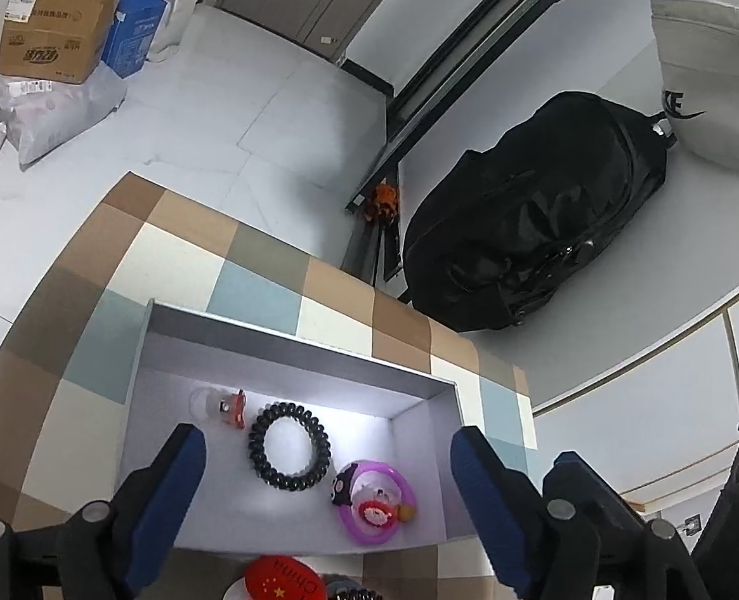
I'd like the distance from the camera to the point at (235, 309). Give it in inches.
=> 9.5 in
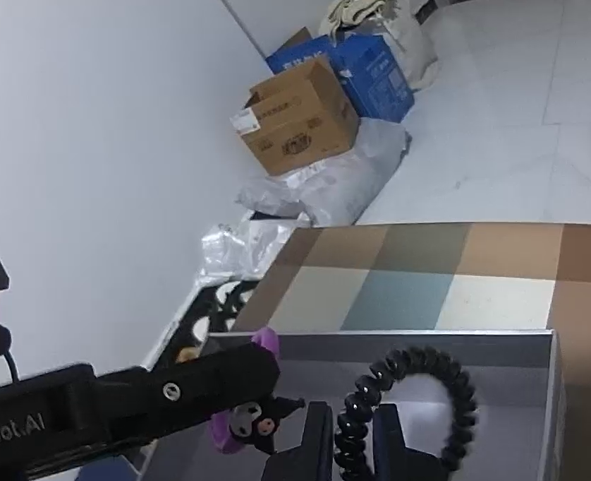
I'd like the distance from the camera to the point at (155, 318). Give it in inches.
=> 41.4 in
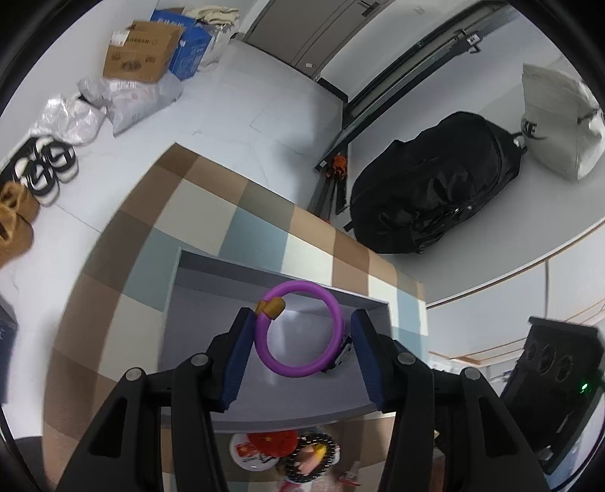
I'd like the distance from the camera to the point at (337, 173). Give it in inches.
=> 41.5 in
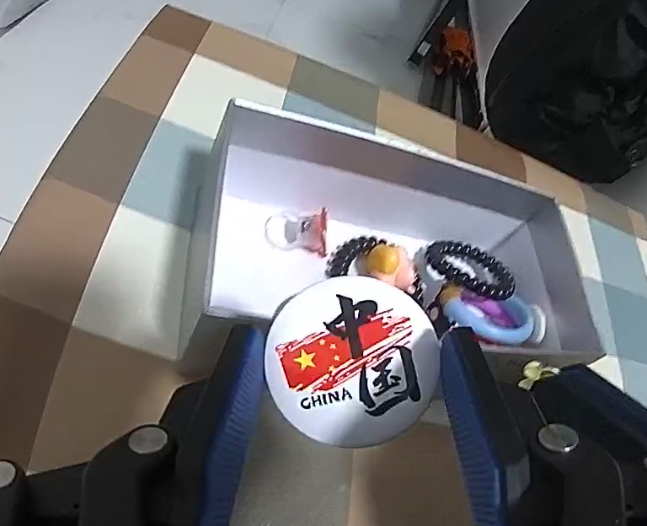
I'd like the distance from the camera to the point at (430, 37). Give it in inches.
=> 41.7 in
